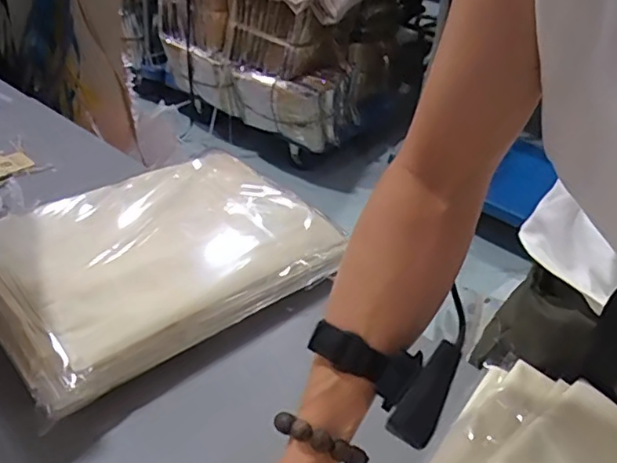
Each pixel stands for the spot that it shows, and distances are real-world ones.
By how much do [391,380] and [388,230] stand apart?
0.335ft

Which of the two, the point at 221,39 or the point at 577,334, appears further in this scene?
the point at 221,39

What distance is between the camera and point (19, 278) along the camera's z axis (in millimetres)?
571

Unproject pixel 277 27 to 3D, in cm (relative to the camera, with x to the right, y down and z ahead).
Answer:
(-10.4, -66.8, 187.6)

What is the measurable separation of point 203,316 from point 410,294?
0.255m

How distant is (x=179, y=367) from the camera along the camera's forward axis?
55.9cm

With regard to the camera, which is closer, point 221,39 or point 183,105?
point 221,39

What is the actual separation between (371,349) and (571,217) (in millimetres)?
269

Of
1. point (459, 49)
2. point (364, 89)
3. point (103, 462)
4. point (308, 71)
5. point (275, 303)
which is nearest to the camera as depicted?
point (459, 49)

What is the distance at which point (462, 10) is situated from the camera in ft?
1.095

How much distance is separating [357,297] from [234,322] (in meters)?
0.237

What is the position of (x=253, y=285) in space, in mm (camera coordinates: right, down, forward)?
(-61, 59, 628)

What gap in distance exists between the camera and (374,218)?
40.8 centimetres

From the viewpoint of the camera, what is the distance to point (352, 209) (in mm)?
1938

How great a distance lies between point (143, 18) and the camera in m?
2.414

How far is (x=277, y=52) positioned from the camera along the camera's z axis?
1.914 metres

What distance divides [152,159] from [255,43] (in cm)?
68.5

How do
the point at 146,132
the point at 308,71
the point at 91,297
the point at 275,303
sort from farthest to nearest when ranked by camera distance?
the point at 308,71 > the point at 146,132 > the point at 275,303 > the point at 91,297

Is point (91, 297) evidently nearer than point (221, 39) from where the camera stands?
Yes

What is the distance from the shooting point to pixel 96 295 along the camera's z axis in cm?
56.1

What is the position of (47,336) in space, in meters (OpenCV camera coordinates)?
(-0.238, 0.095, 0.514)

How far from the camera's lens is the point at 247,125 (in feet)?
6.952

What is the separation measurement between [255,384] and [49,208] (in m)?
0.322
